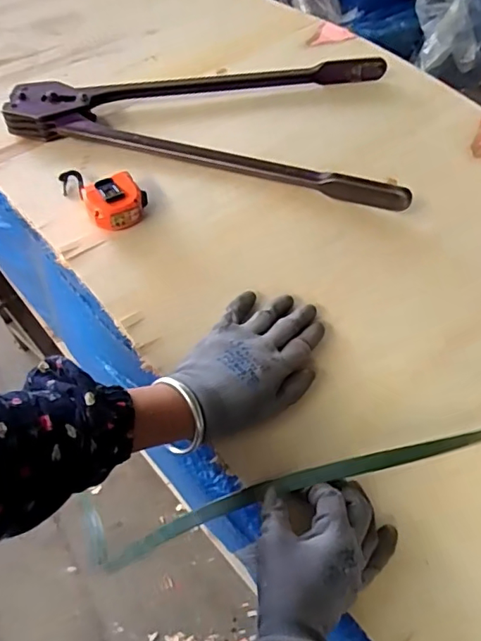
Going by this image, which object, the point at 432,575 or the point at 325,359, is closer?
the point at 432,575

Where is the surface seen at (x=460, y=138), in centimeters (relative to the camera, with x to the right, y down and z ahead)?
(30.5, -25.2, 72.7)

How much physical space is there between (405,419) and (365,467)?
0.263ft

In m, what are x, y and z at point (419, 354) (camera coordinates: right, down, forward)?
(0.187, 0.036, 0.543)

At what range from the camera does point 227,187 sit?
2.087ft

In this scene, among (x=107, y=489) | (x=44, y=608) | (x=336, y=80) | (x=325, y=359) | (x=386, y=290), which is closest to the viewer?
(x=325, y=359)

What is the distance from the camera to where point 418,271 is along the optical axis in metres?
0.608

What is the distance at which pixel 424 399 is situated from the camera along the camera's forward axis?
0.513 meters

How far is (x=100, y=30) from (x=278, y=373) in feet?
2.383

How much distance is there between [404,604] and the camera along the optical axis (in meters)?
0.422

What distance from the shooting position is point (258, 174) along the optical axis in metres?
0.643

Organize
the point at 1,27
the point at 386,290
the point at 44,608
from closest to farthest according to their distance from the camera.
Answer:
the point at 386,290, the point at 1,27, the point at 44,608

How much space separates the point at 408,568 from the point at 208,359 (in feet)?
0.819

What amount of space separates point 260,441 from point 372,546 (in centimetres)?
12.9

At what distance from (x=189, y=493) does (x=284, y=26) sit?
2.533 ft

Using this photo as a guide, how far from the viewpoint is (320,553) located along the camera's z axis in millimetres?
368

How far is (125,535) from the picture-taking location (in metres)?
1.434

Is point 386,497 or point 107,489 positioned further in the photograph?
point 107,489

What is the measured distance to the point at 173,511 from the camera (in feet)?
4.797

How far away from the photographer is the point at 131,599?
1.323 meters

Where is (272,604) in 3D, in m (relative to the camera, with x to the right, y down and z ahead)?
(0.022, 0.194, 0.348)

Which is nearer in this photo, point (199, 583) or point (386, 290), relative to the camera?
point (386, 290)

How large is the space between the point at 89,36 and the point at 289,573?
2.872 ft
